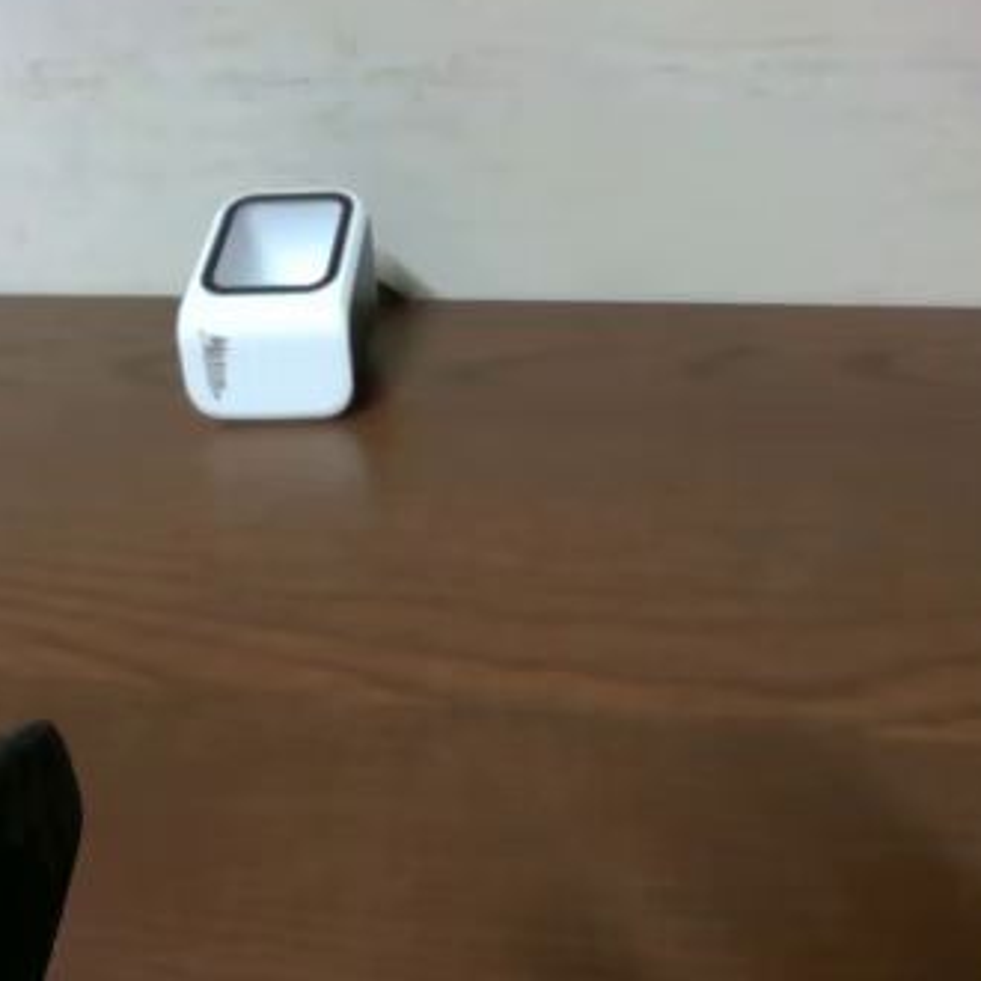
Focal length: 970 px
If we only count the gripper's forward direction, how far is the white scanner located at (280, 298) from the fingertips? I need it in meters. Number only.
0.387
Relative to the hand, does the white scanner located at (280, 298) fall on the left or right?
left
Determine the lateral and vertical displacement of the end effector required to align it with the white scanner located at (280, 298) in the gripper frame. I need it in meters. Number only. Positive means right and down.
[-0.129, 0.061]
